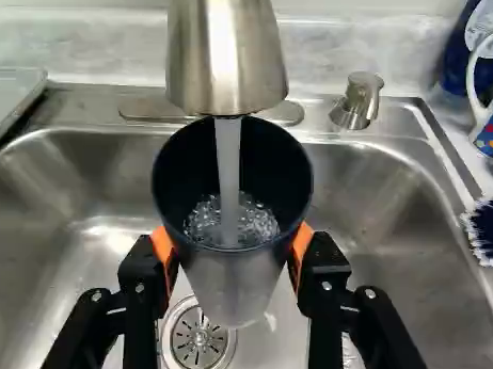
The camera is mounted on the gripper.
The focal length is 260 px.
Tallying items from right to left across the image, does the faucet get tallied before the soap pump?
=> no
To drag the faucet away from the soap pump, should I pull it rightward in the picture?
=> no
